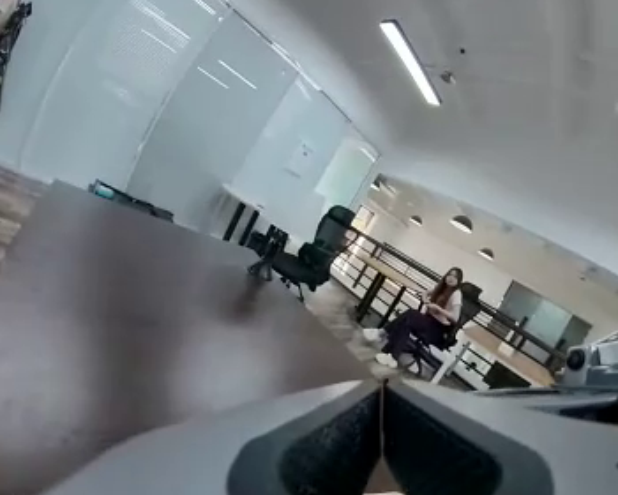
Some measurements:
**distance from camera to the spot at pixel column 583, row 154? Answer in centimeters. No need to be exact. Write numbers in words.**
two hundred twenty-one centimetres

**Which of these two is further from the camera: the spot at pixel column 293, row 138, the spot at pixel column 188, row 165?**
the spot at pixel column 293, row 138

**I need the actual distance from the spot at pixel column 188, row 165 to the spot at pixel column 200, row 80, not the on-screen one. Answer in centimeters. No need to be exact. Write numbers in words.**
eighty-eight centimetres

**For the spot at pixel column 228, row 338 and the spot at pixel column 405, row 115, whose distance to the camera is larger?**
the spot at pixel column 405, row 115

